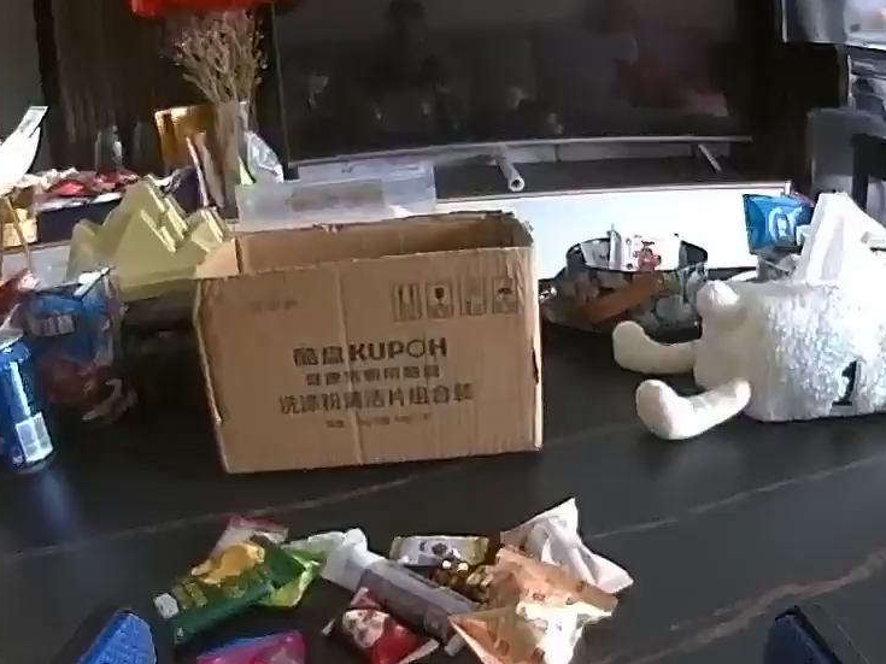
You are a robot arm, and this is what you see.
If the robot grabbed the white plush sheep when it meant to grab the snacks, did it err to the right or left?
right
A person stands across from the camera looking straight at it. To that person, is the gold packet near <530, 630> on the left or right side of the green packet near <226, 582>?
left
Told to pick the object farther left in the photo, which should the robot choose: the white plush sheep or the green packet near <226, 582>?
the green packet
